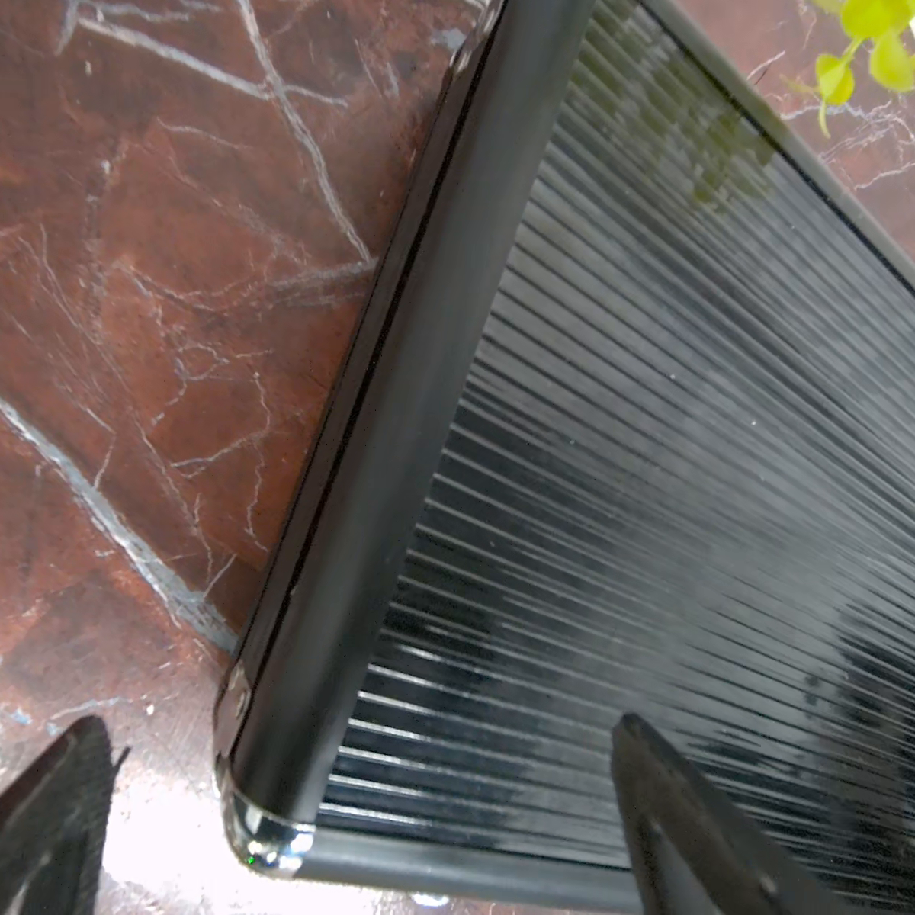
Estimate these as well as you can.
Question: Does the hand's line of travel pass the black case at (679, 484) at a distance of 3.3 centimetres or less? (yes/no)
Answer: no

Question: Along the approach vector, what's the offset from the TCP to the black case at (679, 484)?
Answer: The black case at (679, 484): 5.4 centimetres.

